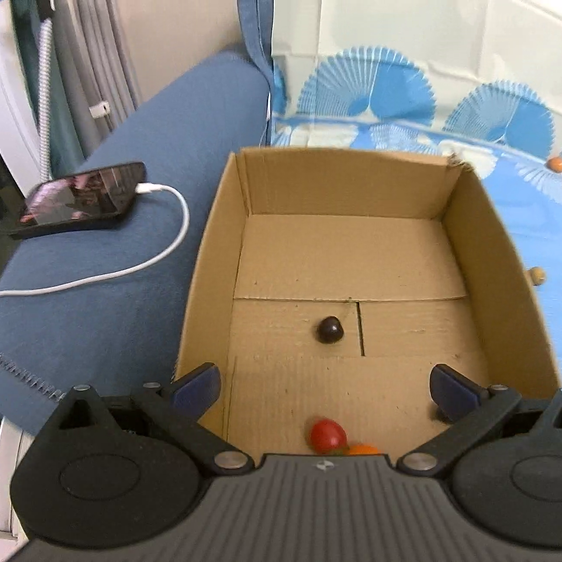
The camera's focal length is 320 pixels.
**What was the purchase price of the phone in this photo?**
The photo cannot show that.

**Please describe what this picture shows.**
The picture shows a two-fingered gripper above an open cardboard box containing a few small round objects, with a phone attached to a white cable on a blue surface to the left and a blue and white patterned cloth behind.

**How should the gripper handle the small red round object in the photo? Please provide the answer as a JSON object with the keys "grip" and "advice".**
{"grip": "gentle", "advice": "Close the fingers slowly around its sides and avoid squeezing, as it may be soft and could roll away."}

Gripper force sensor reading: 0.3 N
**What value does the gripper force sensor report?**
The gripper force sensor reports 0.3 N.

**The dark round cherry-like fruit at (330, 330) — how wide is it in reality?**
0.026 meters

